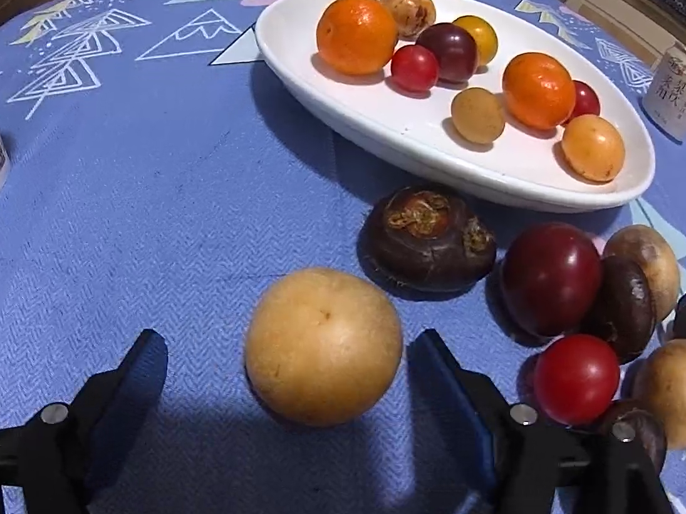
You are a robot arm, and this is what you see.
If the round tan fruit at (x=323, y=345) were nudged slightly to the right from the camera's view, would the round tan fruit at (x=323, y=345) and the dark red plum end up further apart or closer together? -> closer together
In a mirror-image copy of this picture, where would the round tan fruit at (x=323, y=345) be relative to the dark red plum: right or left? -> right
